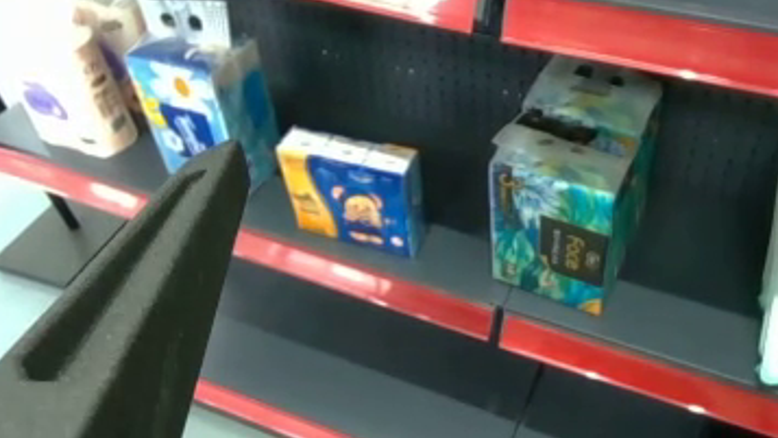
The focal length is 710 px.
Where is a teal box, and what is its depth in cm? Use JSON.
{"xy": [199, 83], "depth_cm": 80.8}
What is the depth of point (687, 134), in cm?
87.0
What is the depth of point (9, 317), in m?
1.30
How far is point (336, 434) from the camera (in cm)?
106.1
